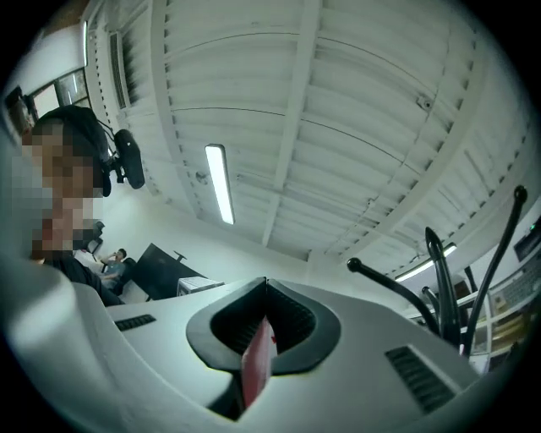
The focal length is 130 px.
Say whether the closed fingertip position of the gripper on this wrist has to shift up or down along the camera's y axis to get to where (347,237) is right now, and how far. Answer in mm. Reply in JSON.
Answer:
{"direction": "down", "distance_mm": 290}

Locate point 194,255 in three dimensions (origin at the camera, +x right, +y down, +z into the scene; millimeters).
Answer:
(-1405, 758, 2130)

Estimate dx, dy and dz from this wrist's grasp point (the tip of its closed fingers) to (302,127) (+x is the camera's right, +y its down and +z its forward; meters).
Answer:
(0.303, -0.862, 0.910)

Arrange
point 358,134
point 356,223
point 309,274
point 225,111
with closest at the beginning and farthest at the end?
1. point 358,134
2. point 225,111
3. point 356,223
4. point 309,274

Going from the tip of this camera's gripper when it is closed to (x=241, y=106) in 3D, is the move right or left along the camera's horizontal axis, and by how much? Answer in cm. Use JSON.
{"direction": "left", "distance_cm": 27.5}

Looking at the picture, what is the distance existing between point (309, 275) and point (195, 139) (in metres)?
2.698

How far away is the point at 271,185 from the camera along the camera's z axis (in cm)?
161.0

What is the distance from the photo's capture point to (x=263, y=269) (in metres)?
2.188

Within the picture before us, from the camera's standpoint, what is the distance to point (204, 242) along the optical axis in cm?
233.9

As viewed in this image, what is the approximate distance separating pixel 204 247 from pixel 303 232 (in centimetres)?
186.3

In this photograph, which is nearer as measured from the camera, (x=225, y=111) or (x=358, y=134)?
(x=358, y=134)

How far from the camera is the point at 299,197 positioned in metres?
1.575

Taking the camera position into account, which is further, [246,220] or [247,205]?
[246,220]

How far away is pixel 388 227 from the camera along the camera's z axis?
1.234m

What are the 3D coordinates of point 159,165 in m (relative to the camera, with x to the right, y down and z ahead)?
(-2.275, -1.030, 2.035)

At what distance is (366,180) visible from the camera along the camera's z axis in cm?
112.8

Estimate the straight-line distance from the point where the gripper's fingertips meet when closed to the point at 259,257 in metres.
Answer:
2.345

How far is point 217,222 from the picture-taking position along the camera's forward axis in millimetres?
2656

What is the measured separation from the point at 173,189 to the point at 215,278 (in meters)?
2.132

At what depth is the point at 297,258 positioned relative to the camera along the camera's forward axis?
241.9 cm

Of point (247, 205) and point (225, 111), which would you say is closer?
point (225, 111)

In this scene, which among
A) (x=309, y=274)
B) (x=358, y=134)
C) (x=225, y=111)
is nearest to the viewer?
(x=358, y=134)

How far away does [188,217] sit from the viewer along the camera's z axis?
2635 mm

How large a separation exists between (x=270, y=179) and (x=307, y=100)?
3.077 feet

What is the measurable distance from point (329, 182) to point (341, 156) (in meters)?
0.310

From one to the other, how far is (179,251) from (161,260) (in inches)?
21.32

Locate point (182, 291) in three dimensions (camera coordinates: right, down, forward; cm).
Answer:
(-17.8, 15.5, 20.7)
